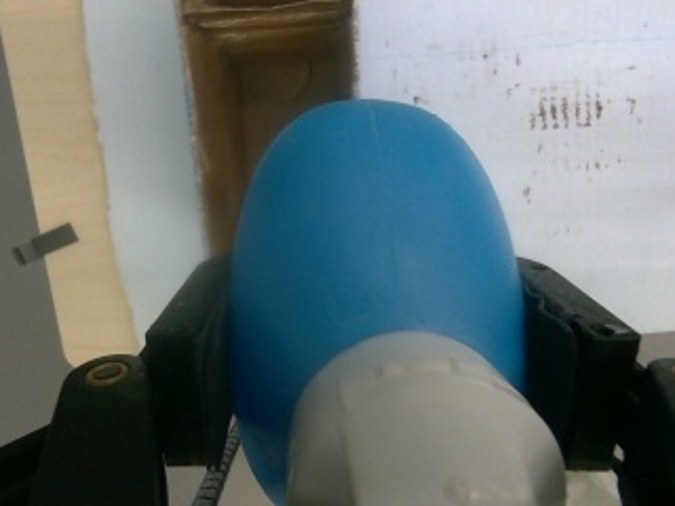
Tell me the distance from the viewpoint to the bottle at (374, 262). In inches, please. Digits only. 3.0
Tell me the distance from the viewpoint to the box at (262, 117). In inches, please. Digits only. 17.1
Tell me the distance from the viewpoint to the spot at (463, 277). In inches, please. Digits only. 3.1
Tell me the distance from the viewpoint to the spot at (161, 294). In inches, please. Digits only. 18.6
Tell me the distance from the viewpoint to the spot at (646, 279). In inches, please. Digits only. 19.4
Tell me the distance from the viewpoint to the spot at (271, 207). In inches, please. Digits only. 3.3
